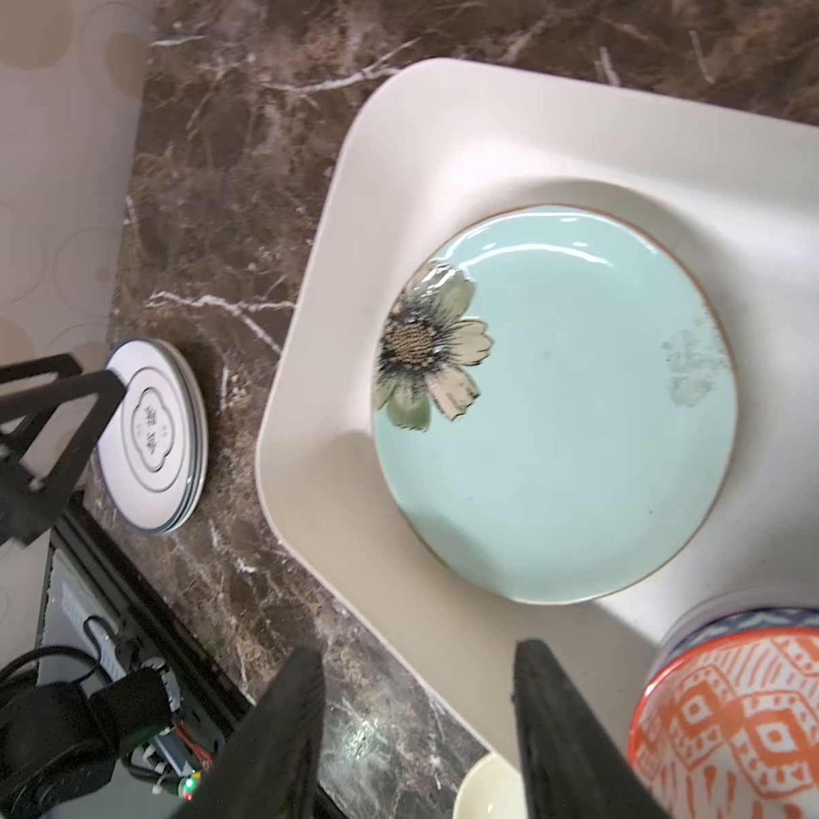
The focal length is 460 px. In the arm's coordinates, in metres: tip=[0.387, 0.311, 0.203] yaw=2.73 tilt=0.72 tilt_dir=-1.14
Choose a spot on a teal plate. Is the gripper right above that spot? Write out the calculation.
Teal plate: pixel (553, 470)
Spot straight below the gripper: (598, 500)
Error right in the image ~ -0.024 m
Error up in the image ~ 0.012 m
Image right, in the arm's axes = (cos(yaw), sin(yaw)) = (cos(2.73), sin(2.73)) = (-0.916, 0.400)
Image up, in the arm's axes = (-sin(yaw), cos(yaw)) = (-0.400, -0.916)
Move = error right * image right + error up * image up = -0.024 * (-0.916, 0.400) + 0.012 * (-0.400, -0.916) = (0.017, -0.021) m
Goal = tip + move = (0.387, 0.311) + (0.017, -0.021) = (0.404, 0.290) m
Distance to move = sqrt(0.017**2 + (-0.021)**2) = 0.027 m
Lined up (within 0.02 m)? 0.027 >= 0.02, so no
